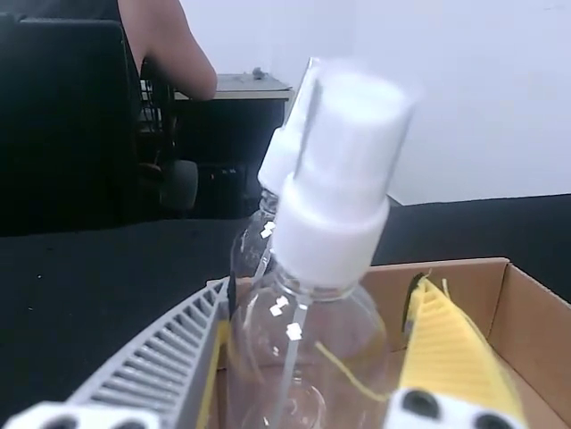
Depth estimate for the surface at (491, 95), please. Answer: around 91.8 cm
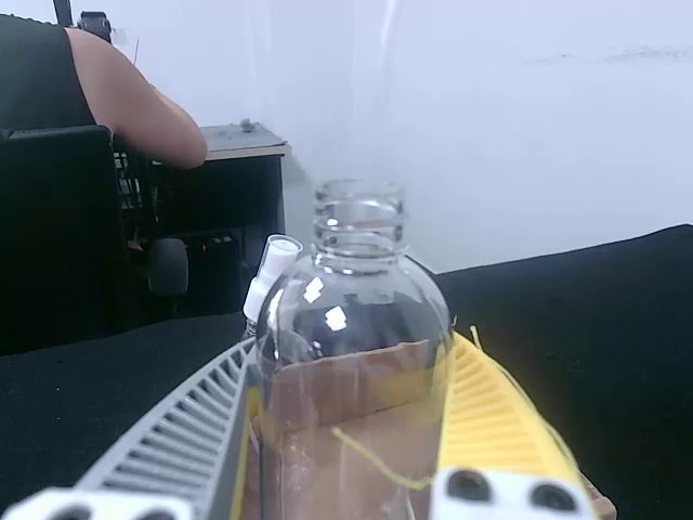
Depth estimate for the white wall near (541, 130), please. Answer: around 94.7 cm
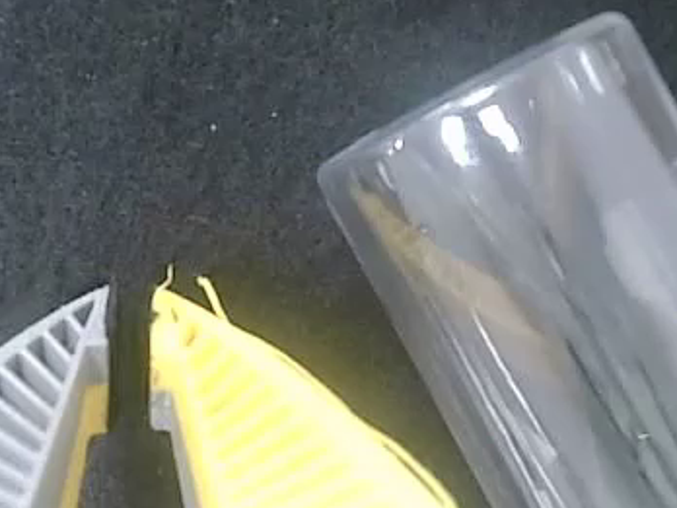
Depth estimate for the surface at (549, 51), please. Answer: around 13.4 cm
